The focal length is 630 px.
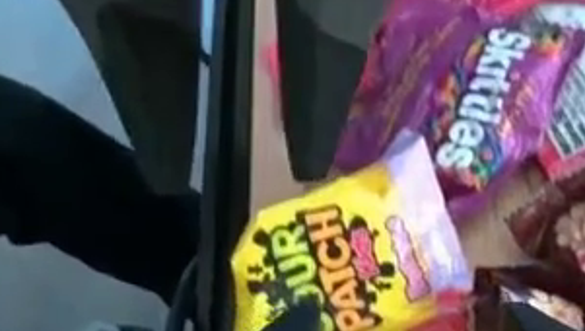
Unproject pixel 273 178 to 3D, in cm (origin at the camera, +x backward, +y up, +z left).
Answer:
(-23.7, -0.5, 0.7)

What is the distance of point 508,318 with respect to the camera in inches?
3.74

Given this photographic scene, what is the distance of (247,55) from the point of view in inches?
10.82

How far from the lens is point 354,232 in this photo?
0.183 m

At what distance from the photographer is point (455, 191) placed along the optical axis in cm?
19.7

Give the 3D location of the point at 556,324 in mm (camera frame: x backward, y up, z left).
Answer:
(-89, -24, -40)

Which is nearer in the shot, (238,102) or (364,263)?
(364,263)

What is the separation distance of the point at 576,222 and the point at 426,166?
4.7cm

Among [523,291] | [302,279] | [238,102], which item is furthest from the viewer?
[238,102]

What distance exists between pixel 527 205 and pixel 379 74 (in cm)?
7.8

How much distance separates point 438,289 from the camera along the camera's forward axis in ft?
0.580

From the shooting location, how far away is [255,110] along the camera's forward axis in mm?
258

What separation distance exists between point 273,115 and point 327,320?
0.325 feet

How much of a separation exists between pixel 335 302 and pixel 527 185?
0.073m

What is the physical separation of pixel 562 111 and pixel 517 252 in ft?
0.155

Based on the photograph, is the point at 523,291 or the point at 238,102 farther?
the point at 238,102

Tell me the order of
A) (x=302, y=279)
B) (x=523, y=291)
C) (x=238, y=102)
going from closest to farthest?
(x=523, y=291) → (x=302, y=279) → (x=238, y=102)

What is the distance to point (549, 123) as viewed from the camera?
0.194 metres

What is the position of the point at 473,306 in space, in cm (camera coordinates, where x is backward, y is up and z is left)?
(-16.5, -3.9, -5.0)

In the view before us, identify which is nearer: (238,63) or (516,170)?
(516,170)

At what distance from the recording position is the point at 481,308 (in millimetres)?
161

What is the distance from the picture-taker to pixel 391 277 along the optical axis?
178 millimetres

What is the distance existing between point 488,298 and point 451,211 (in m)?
0.040
